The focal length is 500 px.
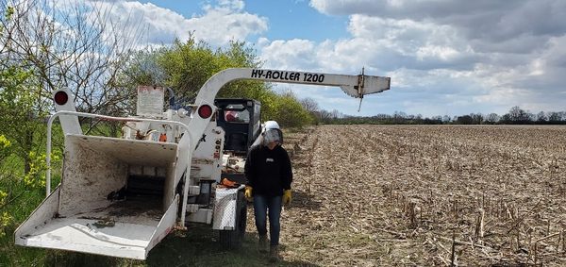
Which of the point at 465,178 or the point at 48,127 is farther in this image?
the point at 465,178

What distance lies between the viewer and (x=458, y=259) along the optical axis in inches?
259

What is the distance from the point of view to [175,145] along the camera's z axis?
553 cm

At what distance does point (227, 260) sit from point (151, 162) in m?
1.65

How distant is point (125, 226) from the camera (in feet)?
18.1

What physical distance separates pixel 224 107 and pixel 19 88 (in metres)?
6.44

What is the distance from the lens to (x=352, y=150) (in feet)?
83.9

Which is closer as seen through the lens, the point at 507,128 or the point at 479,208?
the point at 479,208

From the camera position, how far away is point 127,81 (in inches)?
431

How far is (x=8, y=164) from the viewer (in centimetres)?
700

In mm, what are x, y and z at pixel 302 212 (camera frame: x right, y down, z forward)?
(381, 1562, 9820)

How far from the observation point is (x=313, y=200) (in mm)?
11156

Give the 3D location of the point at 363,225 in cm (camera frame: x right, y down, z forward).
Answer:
(141, 159, 868)

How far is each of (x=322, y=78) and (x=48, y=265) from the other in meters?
4.57

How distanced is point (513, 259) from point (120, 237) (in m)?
4.89

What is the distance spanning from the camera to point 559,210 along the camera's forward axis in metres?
9.76

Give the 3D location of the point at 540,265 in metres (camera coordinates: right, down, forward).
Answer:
(3.17, 1.63, 6.15)

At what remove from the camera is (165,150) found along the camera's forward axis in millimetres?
5828

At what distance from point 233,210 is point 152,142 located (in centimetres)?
161

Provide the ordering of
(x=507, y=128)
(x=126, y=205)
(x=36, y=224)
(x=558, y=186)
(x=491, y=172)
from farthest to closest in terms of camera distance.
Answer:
(x=507, y=128) > (x=491, y=172) > (x=558, y=186) > (x=126, y=205) > (x=36, y=224)

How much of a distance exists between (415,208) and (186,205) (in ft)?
17.9

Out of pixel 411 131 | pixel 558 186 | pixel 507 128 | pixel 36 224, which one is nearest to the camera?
pixel 36 224

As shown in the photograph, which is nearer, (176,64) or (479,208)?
(479,208)
